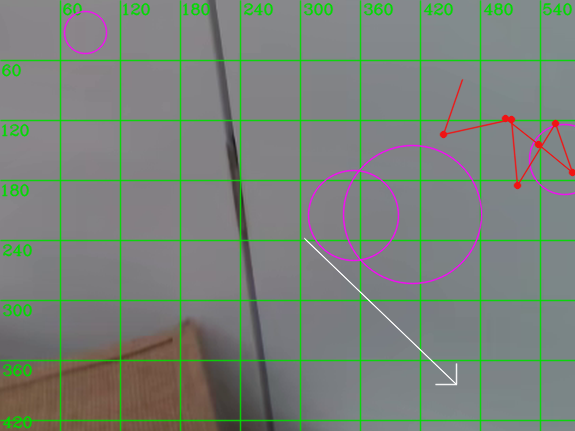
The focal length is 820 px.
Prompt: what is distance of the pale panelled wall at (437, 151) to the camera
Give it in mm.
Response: Approximately 335 millimetres.

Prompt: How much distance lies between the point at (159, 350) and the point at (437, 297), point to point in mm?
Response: I'd say 182 millimetres.

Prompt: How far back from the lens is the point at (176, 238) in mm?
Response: Around 417 millimetres.

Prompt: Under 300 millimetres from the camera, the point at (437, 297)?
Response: No

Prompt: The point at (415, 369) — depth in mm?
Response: Depth: 382 millimetres.

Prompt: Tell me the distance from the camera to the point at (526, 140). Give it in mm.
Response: About 317 millimetres from the camera.

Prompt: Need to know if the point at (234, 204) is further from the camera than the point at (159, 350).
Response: No

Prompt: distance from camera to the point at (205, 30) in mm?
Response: Its depth is about 353 millimetres.

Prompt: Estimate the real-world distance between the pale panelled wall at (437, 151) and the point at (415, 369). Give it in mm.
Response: It comes to 107 millimetres.

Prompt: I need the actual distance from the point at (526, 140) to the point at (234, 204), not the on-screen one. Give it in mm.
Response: Estimated: 138 millimetres.

